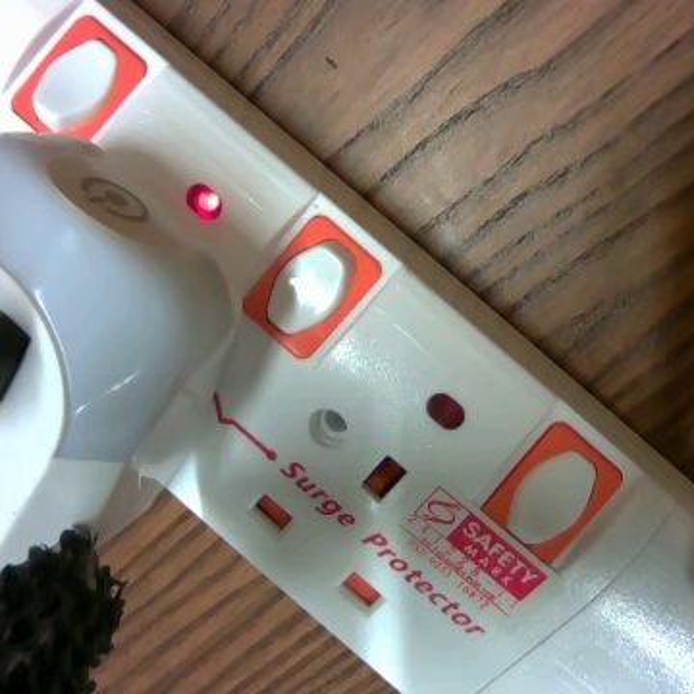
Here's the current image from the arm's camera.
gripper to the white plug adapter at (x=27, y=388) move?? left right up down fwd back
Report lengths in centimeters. Left: 5.1 cm, up: 3.2 cm, back: 0.1 cm.
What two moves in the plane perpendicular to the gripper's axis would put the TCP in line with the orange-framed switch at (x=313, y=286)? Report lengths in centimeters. Left: 1.9 cm, up: 3.6 cm.
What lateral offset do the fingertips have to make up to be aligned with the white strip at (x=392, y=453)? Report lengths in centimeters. Left: 0.6 cm.
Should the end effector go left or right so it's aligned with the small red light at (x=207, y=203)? Left.
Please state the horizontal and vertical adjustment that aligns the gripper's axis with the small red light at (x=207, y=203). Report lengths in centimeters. Left: 3.8 cm, up: 4.9 cm.
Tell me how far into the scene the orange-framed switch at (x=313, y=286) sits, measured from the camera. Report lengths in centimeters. 10.8 cm.
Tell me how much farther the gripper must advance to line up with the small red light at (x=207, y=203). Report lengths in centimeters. 3.6 cm.
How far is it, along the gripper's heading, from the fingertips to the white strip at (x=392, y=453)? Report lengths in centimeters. 1.9 cm.
